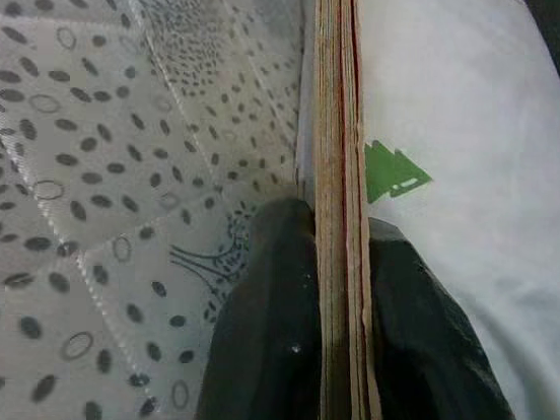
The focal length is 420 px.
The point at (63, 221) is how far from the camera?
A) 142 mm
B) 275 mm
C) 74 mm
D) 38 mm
A
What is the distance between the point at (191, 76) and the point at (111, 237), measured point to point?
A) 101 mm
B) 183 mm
A
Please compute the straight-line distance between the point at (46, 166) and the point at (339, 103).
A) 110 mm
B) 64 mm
A
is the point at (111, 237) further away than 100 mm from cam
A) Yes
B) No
A
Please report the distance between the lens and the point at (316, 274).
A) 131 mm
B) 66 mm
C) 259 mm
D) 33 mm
B
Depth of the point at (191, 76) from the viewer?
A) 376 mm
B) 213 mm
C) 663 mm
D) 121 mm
B
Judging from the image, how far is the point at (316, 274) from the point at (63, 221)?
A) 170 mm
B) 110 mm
B
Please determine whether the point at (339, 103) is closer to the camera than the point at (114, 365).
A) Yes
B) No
A
